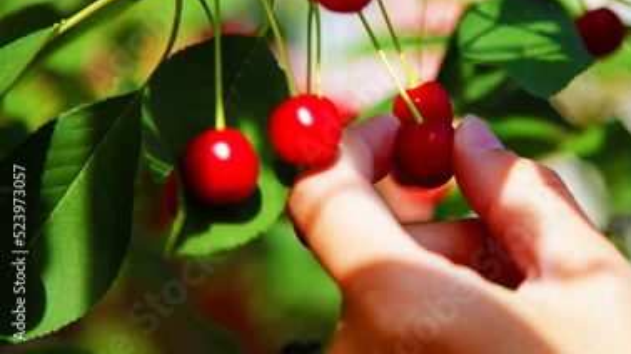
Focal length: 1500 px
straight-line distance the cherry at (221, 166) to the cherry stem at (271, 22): 41 mm
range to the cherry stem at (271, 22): 364 mm
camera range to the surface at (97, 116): 388 mm
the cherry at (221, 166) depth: 343 mm
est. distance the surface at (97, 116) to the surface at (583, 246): 129 mm
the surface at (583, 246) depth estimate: 362 mm
